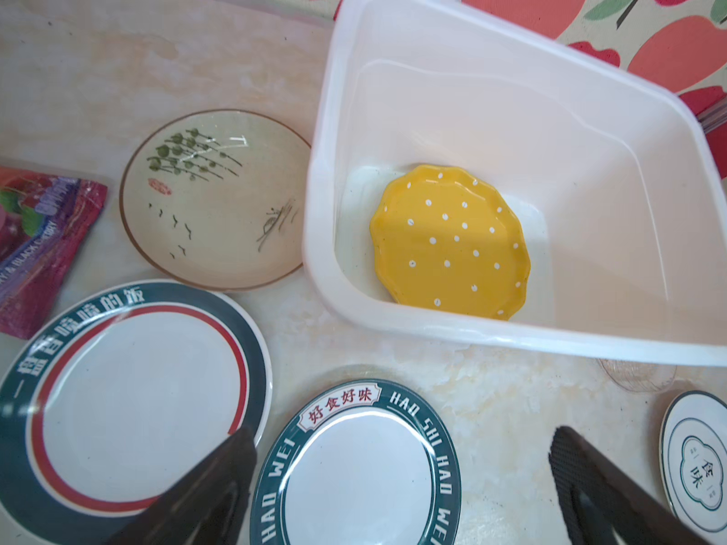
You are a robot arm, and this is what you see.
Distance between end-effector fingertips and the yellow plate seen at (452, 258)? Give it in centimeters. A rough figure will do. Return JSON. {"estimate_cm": 27}
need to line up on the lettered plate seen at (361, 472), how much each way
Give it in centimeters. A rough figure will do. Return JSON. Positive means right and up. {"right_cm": -4, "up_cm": -20}
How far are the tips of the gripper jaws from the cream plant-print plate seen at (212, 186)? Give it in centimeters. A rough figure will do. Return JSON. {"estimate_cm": 31}
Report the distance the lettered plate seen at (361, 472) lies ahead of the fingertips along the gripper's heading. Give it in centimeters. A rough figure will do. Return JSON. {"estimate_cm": 11}
